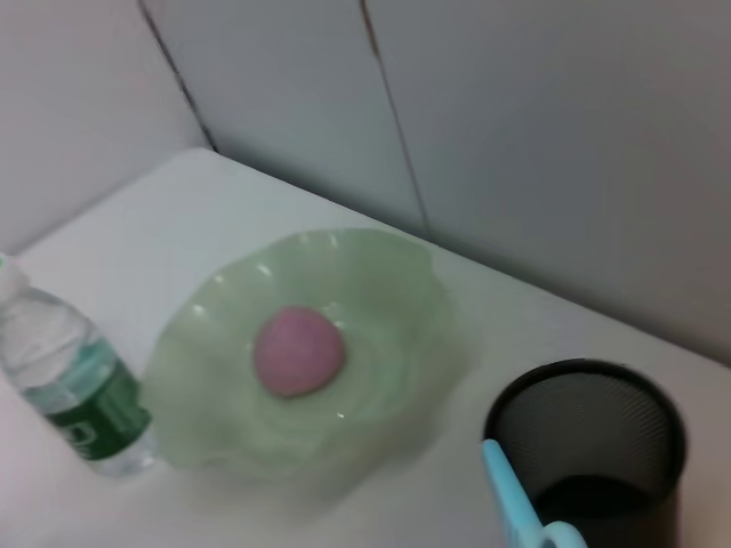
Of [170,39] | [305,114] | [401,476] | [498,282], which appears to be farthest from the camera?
[170,39]

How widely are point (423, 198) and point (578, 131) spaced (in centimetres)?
19.2

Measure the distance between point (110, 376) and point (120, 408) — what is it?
24 mm

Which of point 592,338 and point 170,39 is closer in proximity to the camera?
point 592,338

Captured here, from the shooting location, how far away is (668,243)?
0.403m

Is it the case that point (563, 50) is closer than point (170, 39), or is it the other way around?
point (563, 50)

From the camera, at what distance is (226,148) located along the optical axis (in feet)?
2.807

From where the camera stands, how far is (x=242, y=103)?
0.733 meters

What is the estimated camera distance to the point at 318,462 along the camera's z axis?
1.472ft

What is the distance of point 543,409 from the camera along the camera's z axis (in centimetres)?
33.6

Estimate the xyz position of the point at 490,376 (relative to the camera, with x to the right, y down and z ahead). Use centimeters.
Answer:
(7.8, 6.7, 46.1)

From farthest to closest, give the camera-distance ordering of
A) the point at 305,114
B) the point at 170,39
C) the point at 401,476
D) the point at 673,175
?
the point at 170,39, the point at 305,114, the point at 401,476, the point at 673,175

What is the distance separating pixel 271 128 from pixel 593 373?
49.1 cm

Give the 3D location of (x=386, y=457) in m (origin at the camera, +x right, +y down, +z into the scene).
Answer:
(0.008, 0.115, 0.437)

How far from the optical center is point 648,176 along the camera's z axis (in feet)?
1.253

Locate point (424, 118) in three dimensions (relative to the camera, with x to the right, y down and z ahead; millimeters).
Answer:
(37, -115, 503)

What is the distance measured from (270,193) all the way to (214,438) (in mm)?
322

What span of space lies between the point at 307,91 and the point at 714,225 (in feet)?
1.191

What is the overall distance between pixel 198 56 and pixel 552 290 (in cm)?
46.1

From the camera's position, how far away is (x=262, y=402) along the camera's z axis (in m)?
0.498

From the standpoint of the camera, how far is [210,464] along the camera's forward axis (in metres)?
0.473

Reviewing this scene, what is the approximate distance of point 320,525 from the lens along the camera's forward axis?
41.5 centimetres

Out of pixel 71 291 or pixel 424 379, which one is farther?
pixel 71 291
